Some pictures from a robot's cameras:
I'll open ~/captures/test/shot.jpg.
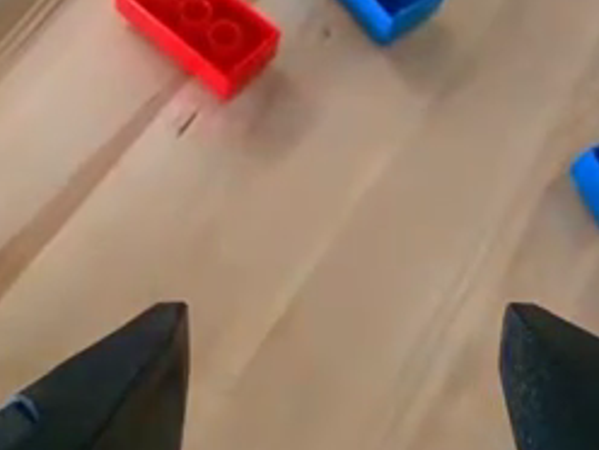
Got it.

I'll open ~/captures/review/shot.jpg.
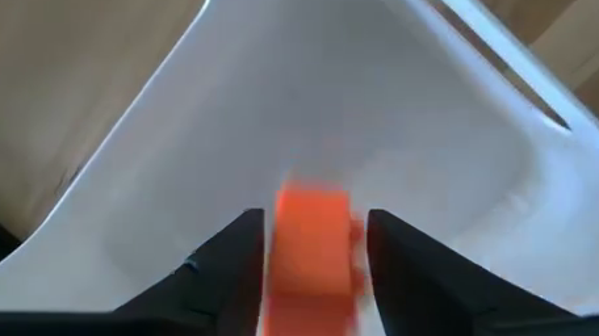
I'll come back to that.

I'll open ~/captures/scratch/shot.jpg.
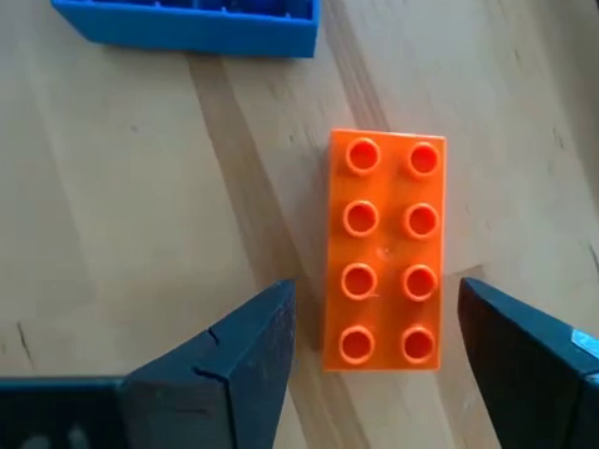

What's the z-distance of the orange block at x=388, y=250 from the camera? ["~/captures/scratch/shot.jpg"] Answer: 10.4 cm
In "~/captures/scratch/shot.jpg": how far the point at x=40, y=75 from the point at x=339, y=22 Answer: 9.2 cm
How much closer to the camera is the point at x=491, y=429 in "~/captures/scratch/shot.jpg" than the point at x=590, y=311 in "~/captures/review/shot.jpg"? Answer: 6.6 cm
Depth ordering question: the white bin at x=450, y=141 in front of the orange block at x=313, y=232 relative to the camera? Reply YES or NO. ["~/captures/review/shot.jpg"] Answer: NO
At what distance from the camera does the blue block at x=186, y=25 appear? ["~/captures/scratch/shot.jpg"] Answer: 11.0 cm
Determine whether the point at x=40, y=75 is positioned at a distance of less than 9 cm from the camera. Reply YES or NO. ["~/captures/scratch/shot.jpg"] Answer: NO
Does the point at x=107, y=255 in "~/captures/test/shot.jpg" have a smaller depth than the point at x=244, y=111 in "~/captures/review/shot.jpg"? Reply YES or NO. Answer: NO
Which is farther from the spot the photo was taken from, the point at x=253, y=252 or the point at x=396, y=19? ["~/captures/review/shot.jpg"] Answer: the point at x=396, y=19
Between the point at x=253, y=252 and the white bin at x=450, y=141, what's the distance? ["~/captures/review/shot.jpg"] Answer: 12.2 cm
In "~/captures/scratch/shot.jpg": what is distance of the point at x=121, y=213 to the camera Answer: 12.6 cm
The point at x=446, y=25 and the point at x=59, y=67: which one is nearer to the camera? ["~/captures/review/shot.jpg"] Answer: the point at x=446, y=25
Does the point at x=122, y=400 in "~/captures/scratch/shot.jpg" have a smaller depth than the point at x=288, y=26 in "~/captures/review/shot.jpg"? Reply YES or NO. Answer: YES
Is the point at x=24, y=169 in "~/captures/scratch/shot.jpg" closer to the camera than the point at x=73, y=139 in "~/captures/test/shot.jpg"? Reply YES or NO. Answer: YES
